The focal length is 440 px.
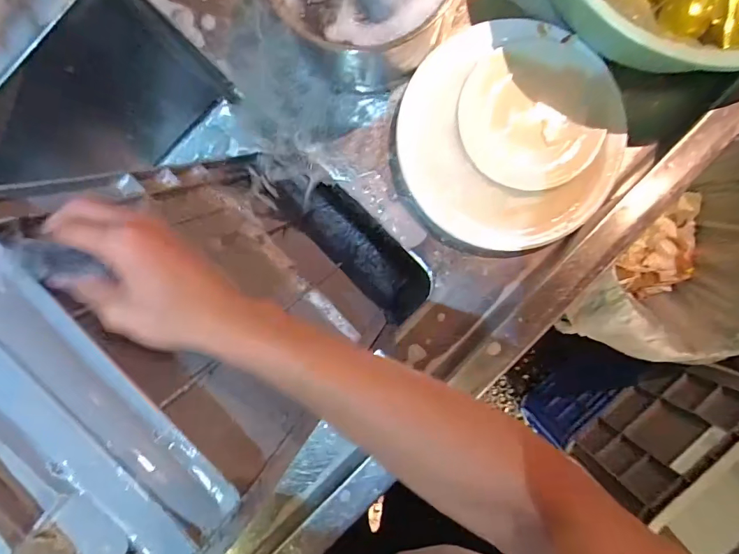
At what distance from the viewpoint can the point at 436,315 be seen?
0.480 m

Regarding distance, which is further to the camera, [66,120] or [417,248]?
[66,120]

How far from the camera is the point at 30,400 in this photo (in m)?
0.290

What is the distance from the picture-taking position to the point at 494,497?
10.42 inches

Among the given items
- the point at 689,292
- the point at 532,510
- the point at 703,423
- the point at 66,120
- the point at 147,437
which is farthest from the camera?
the point at 689,292

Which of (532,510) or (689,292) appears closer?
(532,510)

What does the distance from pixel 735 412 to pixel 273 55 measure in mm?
887

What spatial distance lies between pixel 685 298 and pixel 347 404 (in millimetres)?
1030

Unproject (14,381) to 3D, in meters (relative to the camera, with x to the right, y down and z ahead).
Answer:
(-0.234, 0.069, 0.290)

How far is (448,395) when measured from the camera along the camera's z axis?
0.971 ft

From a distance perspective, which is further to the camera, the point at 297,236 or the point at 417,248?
the point at 297,236

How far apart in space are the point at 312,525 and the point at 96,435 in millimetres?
247

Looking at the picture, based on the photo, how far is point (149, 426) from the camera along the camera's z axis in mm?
301

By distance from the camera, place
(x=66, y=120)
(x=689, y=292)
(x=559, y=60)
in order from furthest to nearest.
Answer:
(x=689, y=292) > (x=66, y=120) > (x=559, y=60)

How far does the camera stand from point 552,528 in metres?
0.243

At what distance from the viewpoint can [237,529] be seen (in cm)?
29.8

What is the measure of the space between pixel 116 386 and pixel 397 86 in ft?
1.261

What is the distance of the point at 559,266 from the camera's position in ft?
1.402

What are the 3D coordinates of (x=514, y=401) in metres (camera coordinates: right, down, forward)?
(0.420, 0.361, 1.274)

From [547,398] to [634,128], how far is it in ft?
2.903

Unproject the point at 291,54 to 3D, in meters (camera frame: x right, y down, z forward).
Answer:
(-0.083, -0.237, 0.469)

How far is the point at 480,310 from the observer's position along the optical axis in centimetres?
48.1

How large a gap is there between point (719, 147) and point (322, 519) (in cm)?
53.0
